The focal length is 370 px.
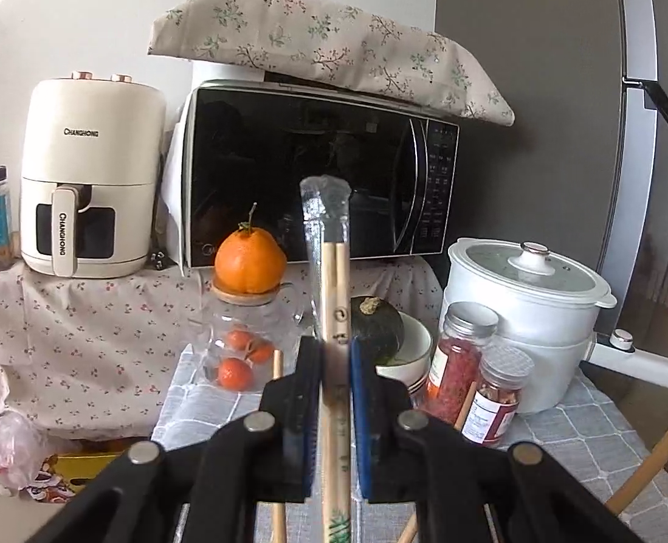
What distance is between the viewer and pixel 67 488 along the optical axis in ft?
1.45

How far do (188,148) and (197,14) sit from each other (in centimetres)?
16.7

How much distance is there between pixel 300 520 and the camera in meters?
0.27

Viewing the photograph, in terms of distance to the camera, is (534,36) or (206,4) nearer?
(206,4)

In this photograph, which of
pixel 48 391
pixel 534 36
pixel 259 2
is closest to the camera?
pixel 259 2

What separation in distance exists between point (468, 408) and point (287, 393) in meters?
0.32

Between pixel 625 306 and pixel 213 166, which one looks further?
pixel 625 306

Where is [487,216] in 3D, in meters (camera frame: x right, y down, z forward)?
(0.338, -0.118, 0.771)

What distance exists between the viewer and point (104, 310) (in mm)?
472

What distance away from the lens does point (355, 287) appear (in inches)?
25.36

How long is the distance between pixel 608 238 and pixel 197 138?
2.189 feet

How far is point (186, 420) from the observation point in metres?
0.37

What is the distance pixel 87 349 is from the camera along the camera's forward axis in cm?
46.7

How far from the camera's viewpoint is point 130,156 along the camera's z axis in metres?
0.45

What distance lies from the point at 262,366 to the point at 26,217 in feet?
1.35

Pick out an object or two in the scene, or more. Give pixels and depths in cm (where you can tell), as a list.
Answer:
- cream air fryer (93, 177): 41.8 cm
- clear plastic sleeve (334, 298)

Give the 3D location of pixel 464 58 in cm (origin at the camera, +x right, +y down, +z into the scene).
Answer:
(22.2, -35.9, 53.2)

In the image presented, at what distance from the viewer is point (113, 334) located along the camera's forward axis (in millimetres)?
485
